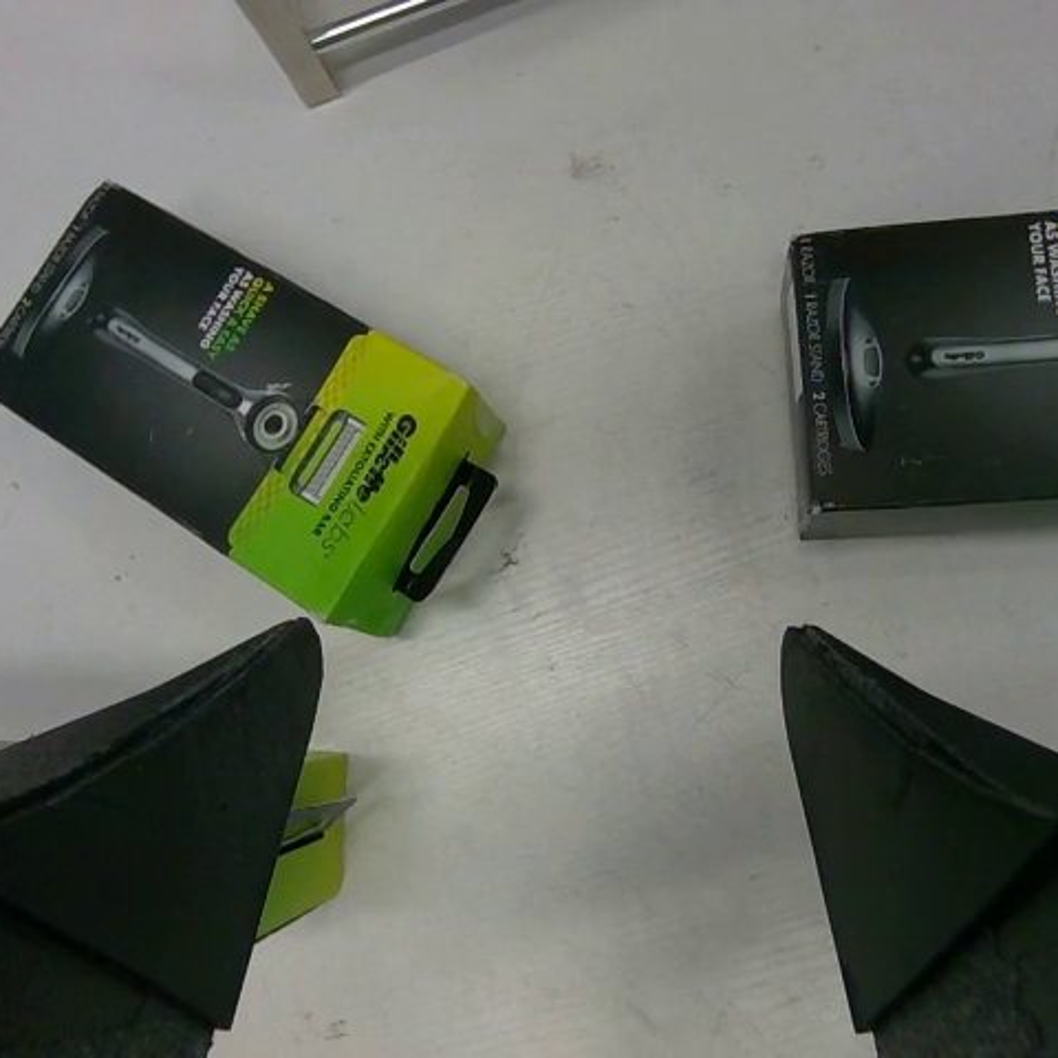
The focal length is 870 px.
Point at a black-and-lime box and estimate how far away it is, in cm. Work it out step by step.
Pixel: (300, 439)
Edge pixels: (176, 519), (322, 301)
Span in pixels = √((322 − 176)² + (519 − 301)²) = 262 px
True span ≈ 9.4 cm
Distance = focal length × true span / span in pixels = 870 × 9.4 / 262 = 31.2 cm
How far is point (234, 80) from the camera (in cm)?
40.1
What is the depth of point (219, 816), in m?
0.108
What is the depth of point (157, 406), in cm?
31.7
